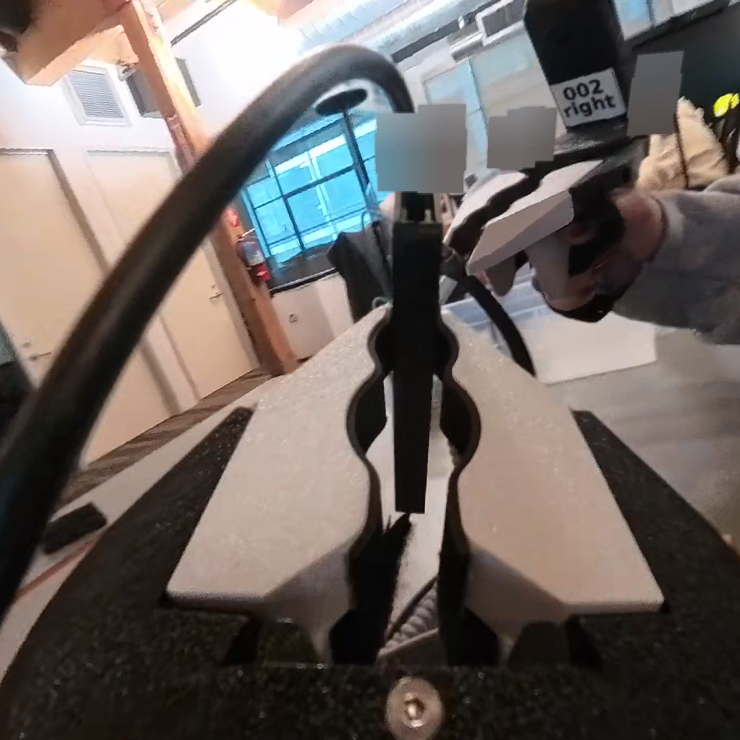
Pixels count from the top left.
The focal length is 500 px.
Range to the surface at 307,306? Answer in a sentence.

The surface at 307,306 lies at roughly 489.5 centimeters from the camera.

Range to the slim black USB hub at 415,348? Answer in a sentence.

The slim black USB hub at 415,348 lies at roughly 12.1 centimeters from the camera.

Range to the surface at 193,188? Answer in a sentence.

The surface at 193,188 lies at roughly 5.5 centimeters from the camera.

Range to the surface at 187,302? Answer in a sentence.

The surface at 187,302 lies at roughly 512.8 centimeters from the camera.

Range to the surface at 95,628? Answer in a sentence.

The surface at 95,628 lies at roughly 6.3 centimeters from the camera.

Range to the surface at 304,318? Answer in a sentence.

The surface at 304,318 lies at roughly 496.4 centimeters from the camera.

